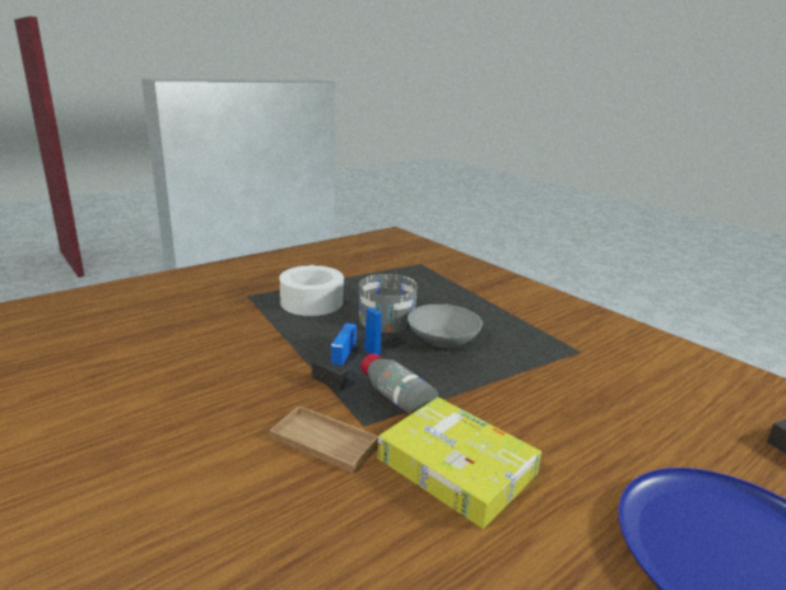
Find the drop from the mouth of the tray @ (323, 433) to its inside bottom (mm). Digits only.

8

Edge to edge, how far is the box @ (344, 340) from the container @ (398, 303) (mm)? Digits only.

49

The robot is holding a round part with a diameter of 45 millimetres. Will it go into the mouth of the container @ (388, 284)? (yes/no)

yes

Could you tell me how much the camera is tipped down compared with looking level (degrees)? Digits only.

24

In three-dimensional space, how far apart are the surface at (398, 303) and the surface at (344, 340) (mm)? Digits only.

121

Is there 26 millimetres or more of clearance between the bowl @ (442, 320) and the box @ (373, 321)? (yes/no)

yes

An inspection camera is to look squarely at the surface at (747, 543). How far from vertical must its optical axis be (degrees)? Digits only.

0

